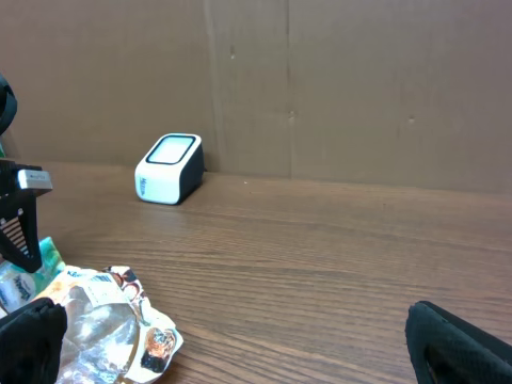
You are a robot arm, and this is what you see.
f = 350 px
The straight-line distance between the gripper tips and the pale green packet is 32cm.
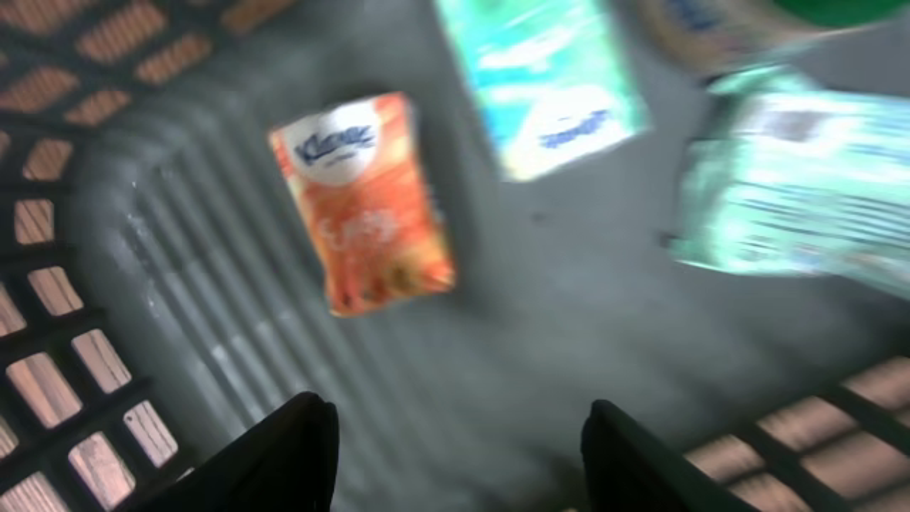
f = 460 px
The straight-line distance between the gripper tips and the green-lidded jar at pixel (721, 34) is 14cm.
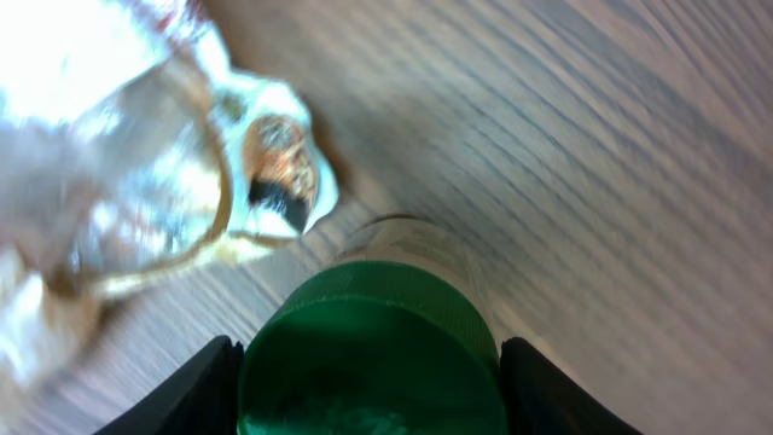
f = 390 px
The straight-line distance between the gripper tips and the green-lidded jar at pixel (371, 358) is 2cm.
